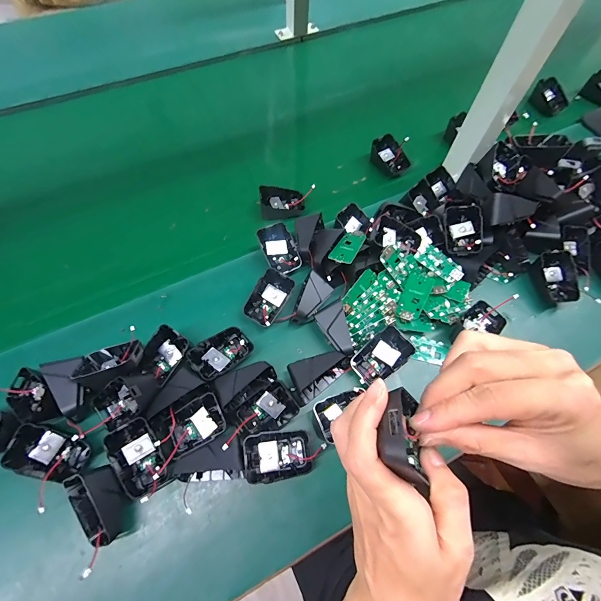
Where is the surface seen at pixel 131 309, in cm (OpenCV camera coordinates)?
(-21.9, 1.2, 41.9)

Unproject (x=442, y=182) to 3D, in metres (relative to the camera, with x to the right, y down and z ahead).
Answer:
(0.226, -0.188, 0.515)

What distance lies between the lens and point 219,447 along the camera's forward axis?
32.3cm

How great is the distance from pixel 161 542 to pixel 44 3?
1734mm

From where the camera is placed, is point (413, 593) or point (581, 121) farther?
point (581, 121)

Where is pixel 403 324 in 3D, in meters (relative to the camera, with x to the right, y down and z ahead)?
(0.132, 0.030, 0.416)

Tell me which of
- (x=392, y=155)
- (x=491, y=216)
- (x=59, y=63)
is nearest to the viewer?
(x=491, y=216)

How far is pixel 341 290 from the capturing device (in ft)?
1.47

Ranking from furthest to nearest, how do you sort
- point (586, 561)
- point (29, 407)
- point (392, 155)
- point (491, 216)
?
point (392, 155)
point (491, 216)
point (29, 407)
point (586, 561)

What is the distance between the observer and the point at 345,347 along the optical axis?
1.224 ft

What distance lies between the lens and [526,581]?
0.720 ft

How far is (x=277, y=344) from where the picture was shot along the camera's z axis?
40.9cm

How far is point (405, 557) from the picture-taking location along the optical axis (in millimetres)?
169

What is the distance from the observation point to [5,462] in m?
0.32

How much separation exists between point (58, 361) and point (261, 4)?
941mm

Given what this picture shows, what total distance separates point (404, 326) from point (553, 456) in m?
0.25

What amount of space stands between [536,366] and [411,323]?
0.793 feet

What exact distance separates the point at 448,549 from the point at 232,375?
25.2 centimetres

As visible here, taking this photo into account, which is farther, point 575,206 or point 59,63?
point 59,63

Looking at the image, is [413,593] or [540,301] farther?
[540,301]

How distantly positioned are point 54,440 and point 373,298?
1.268ft

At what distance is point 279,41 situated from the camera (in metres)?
0.76

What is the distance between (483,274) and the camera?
458mm
